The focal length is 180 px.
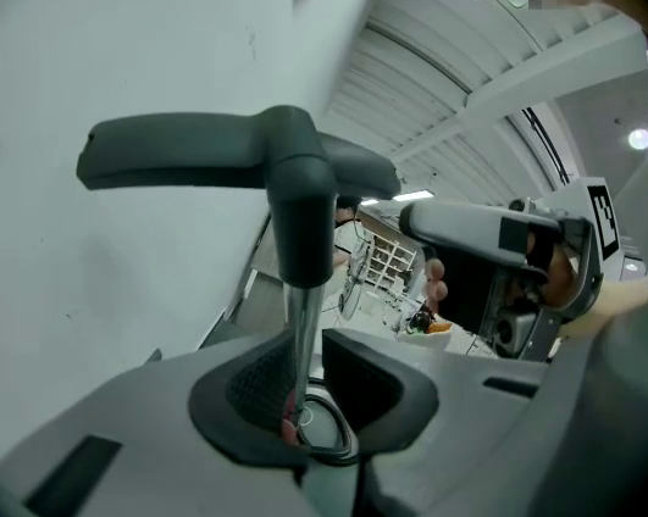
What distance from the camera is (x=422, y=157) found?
93.20 inches

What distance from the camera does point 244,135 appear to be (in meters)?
0.083

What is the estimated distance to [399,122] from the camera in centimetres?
189.6

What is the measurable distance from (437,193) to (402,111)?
1982mm

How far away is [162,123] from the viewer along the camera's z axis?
2.38 inches

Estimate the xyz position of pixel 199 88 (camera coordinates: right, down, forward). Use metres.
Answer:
(-0.153, -0.211, 0.144)

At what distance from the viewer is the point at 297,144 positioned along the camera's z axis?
0.082 metres

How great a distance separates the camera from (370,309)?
3.428m

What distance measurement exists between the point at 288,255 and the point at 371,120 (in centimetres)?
280.1

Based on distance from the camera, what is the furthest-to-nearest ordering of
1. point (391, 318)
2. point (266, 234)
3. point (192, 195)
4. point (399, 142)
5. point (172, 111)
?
point (391, 318) → point (399, 142) → point (266, 234) → point (192, 195) → point (172, 111)

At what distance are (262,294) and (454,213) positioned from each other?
1282 mm

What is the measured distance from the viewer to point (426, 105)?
143.9cm

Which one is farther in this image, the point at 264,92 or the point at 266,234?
the point at 266,234

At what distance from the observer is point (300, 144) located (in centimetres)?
8.2

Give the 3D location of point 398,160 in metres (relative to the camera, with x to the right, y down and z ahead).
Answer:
(1.163, -1.487, 2.506)

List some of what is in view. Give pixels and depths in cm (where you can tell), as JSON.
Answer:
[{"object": "nozzle", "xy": [228, 154], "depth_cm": 8.3}, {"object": "metal wand", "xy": [303, 324]}]

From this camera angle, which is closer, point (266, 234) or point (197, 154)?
point (197, 154)

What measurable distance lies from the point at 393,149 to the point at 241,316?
302.8 cm
